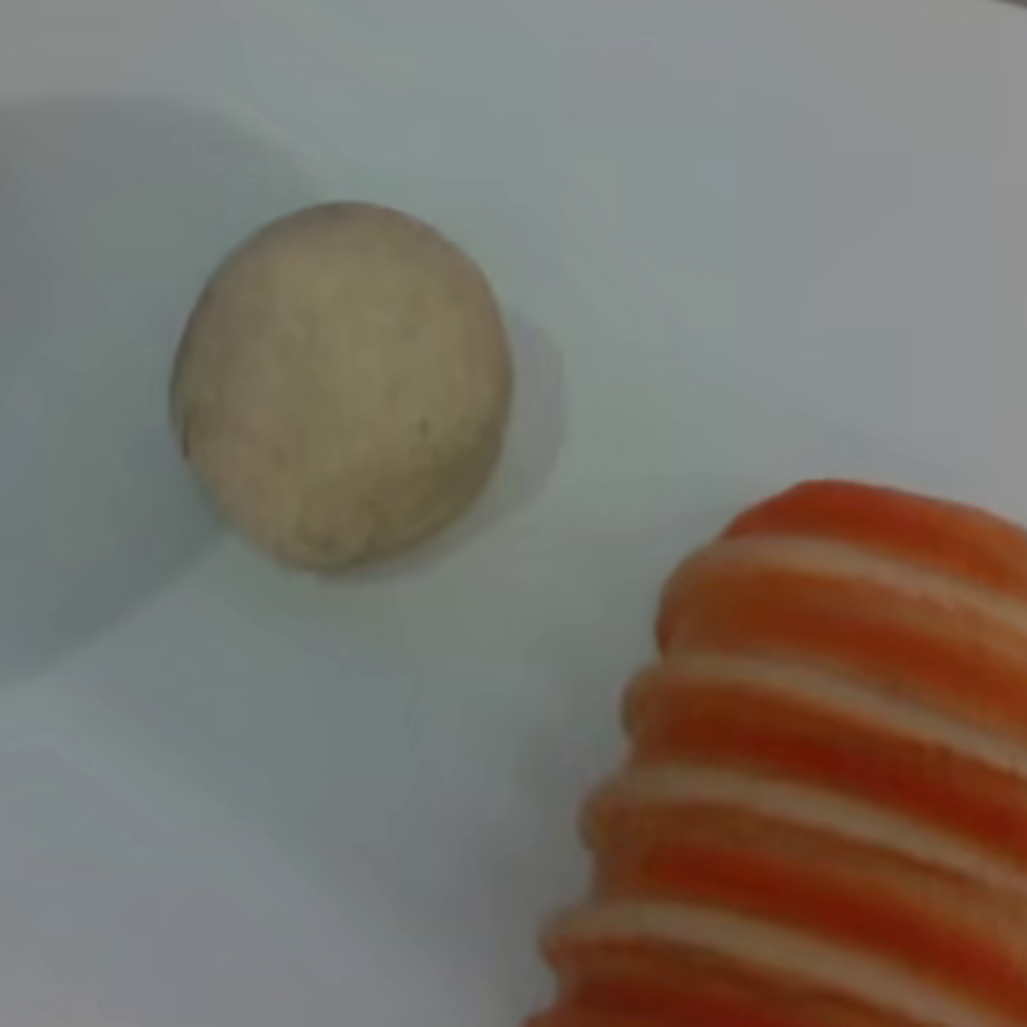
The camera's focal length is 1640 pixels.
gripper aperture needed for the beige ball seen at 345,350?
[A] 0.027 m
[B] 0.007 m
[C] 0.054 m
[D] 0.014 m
[C] 0.054 m
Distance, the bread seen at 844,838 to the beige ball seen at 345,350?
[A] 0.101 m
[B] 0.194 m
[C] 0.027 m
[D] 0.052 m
[A] 0.101 m
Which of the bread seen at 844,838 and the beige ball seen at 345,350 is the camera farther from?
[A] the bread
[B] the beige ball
[B] the beige ball
